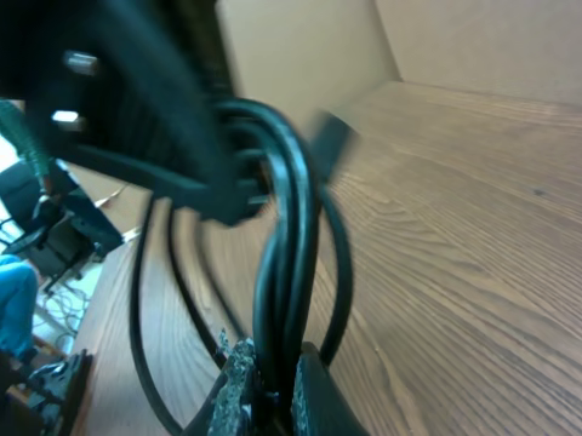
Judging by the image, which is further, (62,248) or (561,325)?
(62,248)

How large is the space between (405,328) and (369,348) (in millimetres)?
37

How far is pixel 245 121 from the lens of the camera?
10.6 centimetres

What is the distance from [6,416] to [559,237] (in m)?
0.573

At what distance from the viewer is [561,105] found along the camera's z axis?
51.6 centimetres

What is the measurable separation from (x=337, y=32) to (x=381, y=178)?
1.566 ft

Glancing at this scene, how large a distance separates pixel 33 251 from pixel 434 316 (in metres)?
3.605

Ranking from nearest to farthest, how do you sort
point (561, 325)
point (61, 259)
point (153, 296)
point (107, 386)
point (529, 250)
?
point (561, 325) → point (529, 250) → point (107, 386) → point (153, 296) → point (61, 259)

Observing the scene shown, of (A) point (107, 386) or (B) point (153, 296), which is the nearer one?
(A) point (107, 386)

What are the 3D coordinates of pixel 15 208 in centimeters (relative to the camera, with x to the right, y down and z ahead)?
(-227.7, -7.6, 320.1)

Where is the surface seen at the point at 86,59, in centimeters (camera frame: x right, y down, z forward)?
(-5.6, -4.3, 10.6)

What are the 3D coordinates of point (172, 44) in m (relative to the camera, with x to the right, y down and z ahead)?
(-0.032, -0.047, 0.104)

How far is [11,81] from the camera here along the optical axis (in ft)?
0.394

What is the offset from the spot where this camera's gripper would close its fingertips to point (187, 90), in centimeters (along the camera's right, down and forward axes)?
(-2.6, -6.7, 0.6)

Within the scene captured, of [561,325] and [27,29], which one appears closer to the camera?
[27,29]

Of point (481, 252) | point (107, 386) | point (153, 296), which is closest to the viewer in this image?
point (481, 252)

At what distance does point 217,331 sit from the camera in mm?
488

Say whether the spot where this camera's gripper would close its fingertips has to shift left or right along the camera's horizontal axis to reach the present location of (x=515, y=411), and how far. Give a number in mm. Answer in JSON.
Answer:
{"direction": "right", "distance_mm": 150}

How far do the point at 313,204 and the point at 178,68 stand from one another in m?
0.051

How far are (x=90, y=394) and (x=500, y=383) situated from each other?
0.487 meters

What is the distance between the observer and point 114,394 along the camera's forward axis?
488mm

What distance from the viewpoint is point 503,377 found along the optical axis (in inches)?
11.07

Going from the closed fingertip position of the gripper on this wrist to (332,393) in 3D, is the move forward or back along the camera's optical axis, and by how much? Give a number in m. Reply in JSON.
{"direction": "back", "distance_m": 0.028}

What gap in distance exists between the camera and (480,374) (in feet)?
0.954

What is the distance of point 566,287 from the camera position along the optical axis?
1.023ft

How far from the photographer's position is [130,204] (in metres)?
0.924

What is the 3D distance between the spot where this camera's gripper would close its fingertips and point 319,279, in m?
0.380
